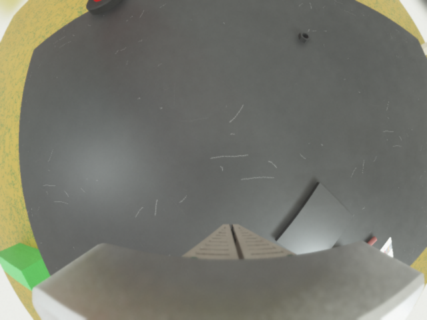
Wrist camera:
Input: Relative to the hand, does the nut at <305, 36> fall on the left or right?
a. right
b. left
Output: a.
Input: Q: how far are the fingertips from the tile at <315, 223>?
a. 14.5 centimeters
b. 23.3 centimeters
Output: a.
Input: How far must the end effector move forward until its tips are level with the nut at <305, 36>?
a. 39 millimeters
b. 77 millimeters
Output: b.
